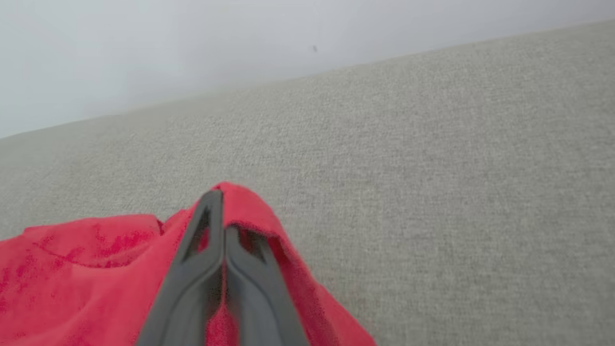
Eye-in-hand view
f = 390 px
* **measured depth of the point at (255, 182):** 24.6 cm
* **the point at (197, 291) compared to the point at (349, 298), nearer:** the point at (197, 291)
* **the point at (255, 182) / the point at (566, 149) distance:** 16.1 cm
